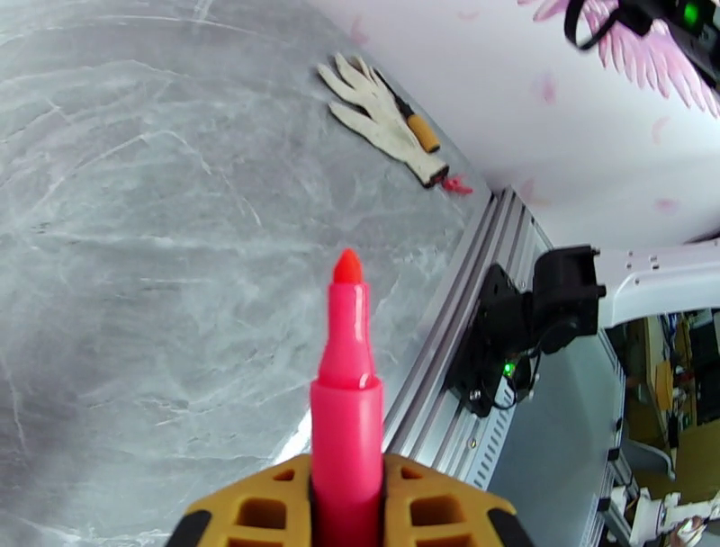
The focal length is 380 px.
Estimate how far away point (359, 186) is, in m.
0.375
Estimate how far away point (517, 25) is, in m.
0.422
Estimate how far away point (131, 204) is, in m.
0.235
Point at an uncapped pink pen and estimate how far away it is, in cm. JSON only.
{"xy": [346, 378], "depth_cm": 6.9}
